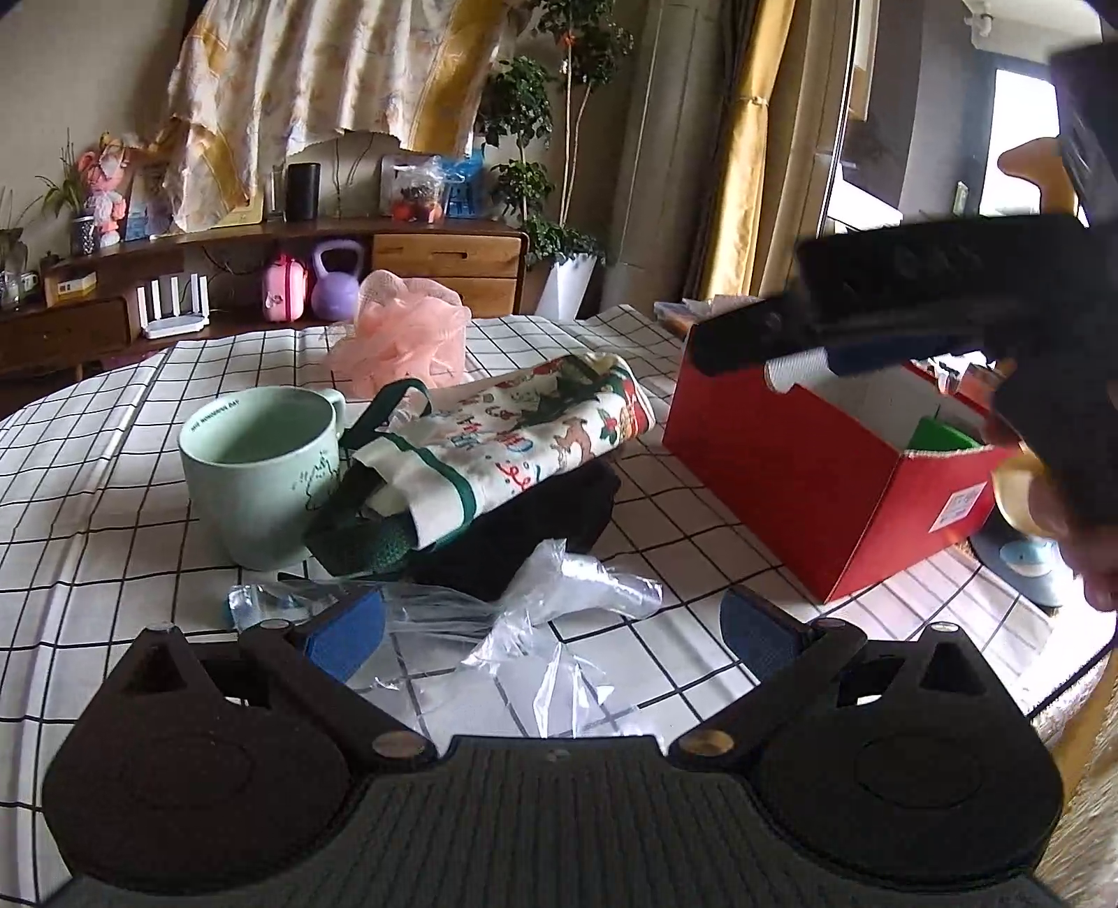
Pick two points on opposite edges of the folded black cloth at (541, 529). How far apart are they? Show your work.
True size: about 10.8 cm
Opposite edges: (430, 585), (618, 491)
Size in the image = sqrt((618 - 430)^2 + (585 - 491)^2) = 210 px
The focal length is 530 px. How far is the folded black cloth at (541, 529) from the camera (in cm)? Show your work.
Depth = focal length * true size / size in the image = 530 * 10.8 / 210 = 27.3 cm
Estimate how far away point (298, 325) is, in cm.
146.6
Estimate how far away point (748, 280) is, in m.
1.675
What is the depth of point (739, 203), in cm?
152.6
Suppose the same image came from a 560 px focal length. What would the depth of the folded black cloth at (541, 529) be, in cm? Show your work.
Depth = focal length * true size / size in the image = 560 * 10.8 / 210 = 28.8 cm
